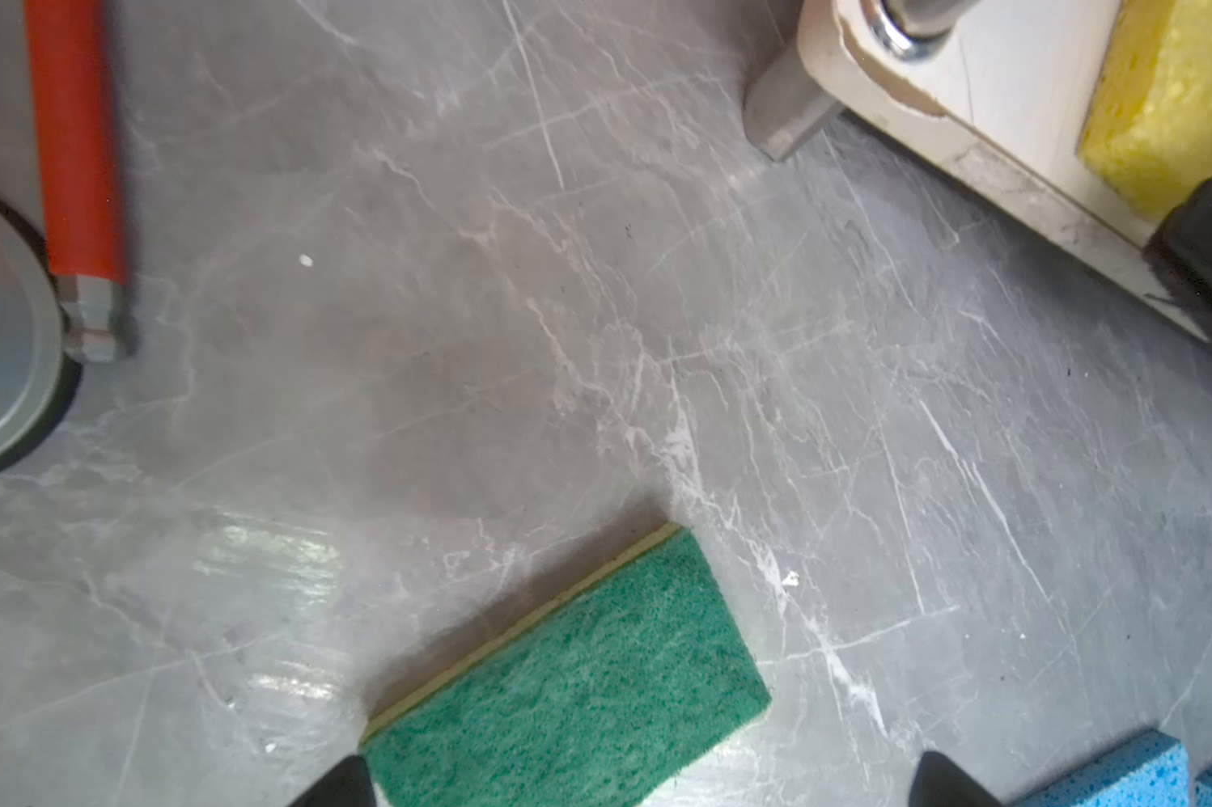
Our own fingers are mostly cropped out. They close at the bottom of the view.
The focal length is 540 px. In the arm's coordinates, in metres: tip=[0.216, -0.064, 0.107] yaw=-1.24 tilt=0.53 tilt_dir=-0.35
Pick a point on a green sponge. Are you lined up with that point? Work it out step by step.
Green sponge: pixel (566, 722)
Going straight down, the gripper lands at: (560, 638)
Error right in the picture ≈ 0.002 m
Error up in the picture ≈ -0.025 m
Picture right, in the arm's axes = (cos(yaw), sin(yaw)) = (cos(-1.24), sin(-1.24)) = (0.325, -0.946)
Picture up, in the arm's axes = (-sin(yaw), cos(yaw)) = (0.946, 0.325)
Move = error right × picture right + error up × picture up = 0.002 × (0.325, -0.946) + (-0.025) × (0.946, 0.325) = (-0.023, -0.010) m
New position = tip + move = (0.216, -0.064) + (-0.023, -0.010) = (0.193, -0.074) m
Length of the move = √((-0.023)² + (-0.010)²) = 0.025 m
Lined up (within 0.02 m)? 0.025 ≥ 0.02, so no
